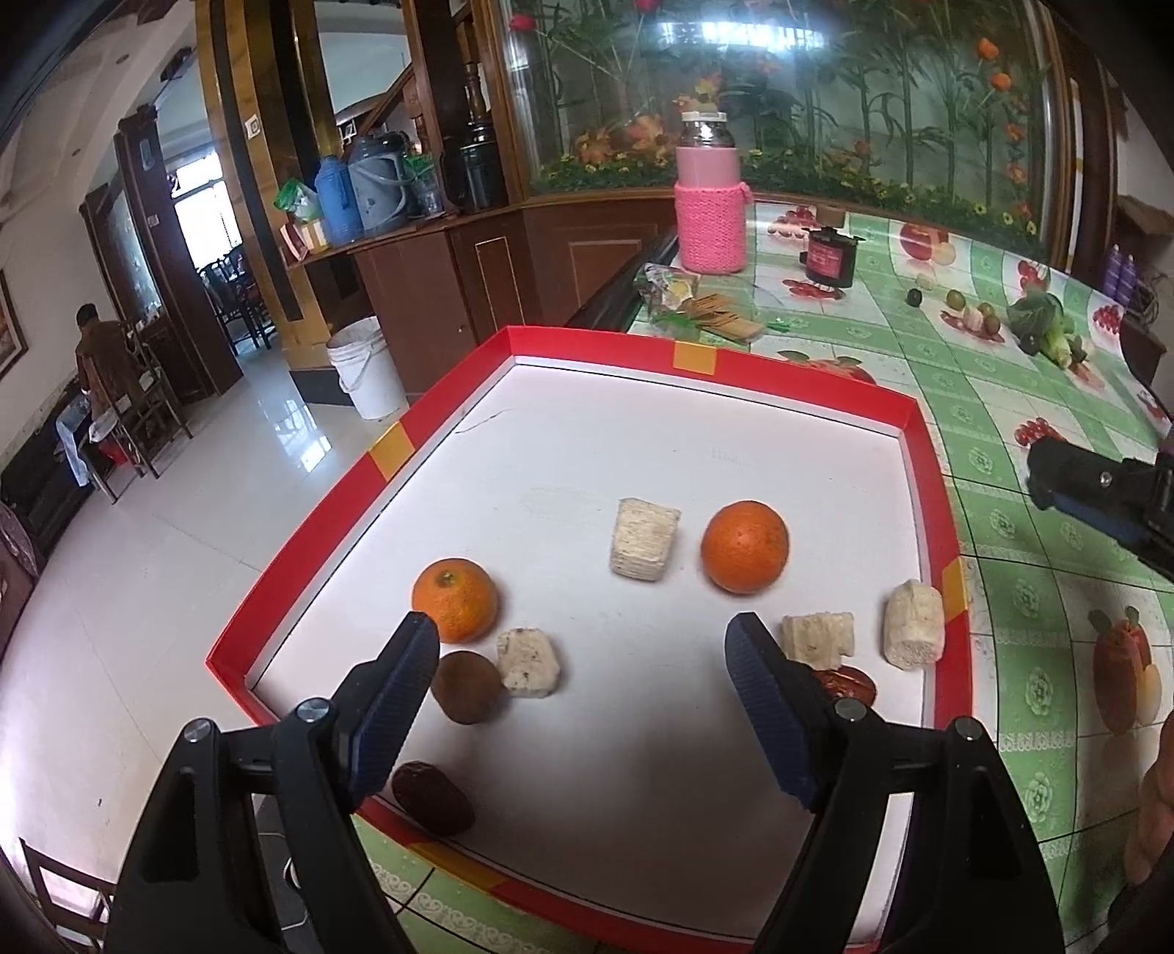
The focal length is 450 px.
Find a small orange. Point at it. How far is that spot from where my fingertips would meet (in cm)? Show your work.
Where the fingertips would meet: at (581, 614), depth ≈ 13.1 cm
Small orange: at (456, 599), depth ≈ 14.1 cm
Ahead = object depth − fingertip depth = 14.1 − 13.1 = 1.0 cm
Right of the fingertips ≈ -4.1 cm
Down from the fingertips ≈ -0.1 cm
Straight-line distance = √(ahead² + right² + down²) = √(1.0² + (-4.1)² + (-0.1)²) = 4.2 cm
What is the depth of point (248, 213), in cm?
126.2
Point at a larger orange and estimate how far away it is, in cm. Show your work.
Pixel: (745, 547)
Opposite edges: (745, 500), (745, 595)
Apparent size = 595 − 500 = 95 px
Real size ≈ 3.3 cm
Distance from the camera = focal length × real size ÷ apparent size = 450 × 3.3 ÷ 95 = 15.6 cm
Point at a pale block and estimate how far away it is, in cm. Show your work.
Pixel: (644, 539)
Opposite edges: (634, 580), (651, 503)
Apparent size = √((651 − 634)² + (580 − 503)²) = 79 px
Real size ≈ 2.9 cm
Distance from the camera = focal length × real size ÷ apparent size = 450 × 2.9 ÷ 79 = 16.5 cm
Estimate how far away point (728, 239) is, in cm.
39.9
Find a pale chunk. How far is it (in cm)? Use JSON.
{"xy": [527, 663], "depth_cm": 13.5}
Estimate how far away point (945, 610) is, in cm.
12.6
